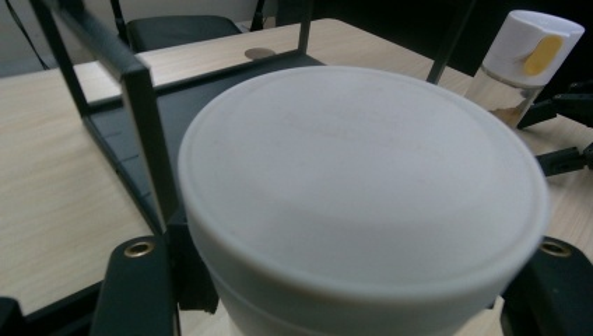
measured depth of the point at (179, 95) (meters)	0.339
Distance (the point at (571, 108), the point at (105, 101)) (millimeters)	514
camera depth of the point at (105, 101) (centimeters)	30.3
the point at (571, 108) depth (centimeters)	34.9
